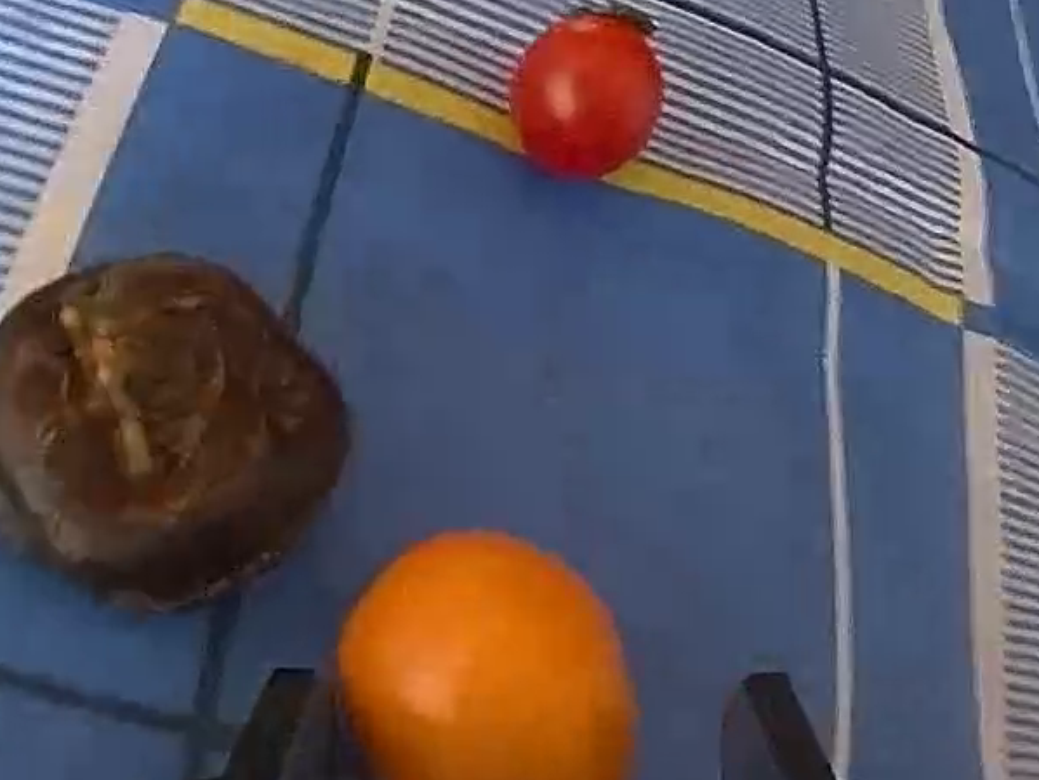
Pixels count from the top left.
which is longer irl, the tomato at (588, 92) or the dark brown fruit at (160, 423)
(A) the dark brown fruit (B) the tomato
(A) the dark brown fruit
To bring the dark brown fruit at (160, 423) to the tomato at (588, 92), is the motion to the right or to the left in the image?
(A) left (B) right
(B) right
To get the dark brown fruit at (160, 423) over to the tomato at (588, 92), would it have to move closer to the camera or farther from the camera?
(A) farther (B) closer
(A) farther
Picture-wise, does getting the tomato at (588, 92) to the dark brown fruit at (160, 423) require moving it down or up?
(A) up (B) down
(B) down
